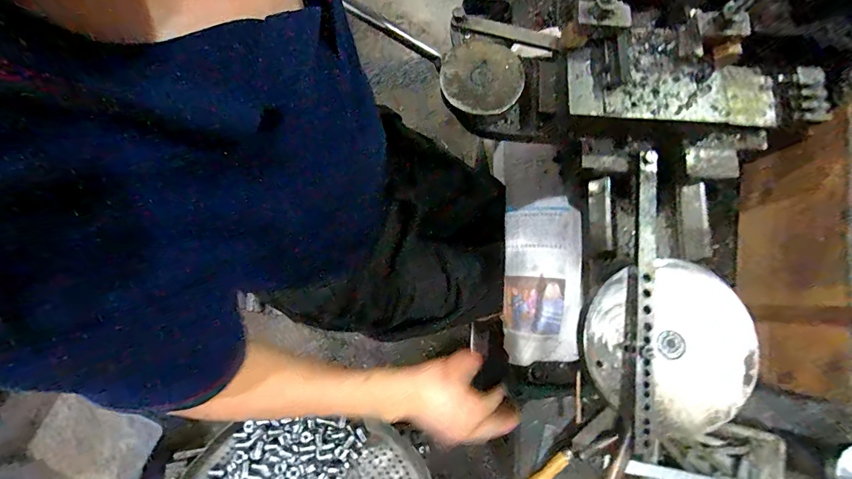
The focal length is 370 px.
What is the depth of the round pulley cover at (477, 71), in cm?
43.9
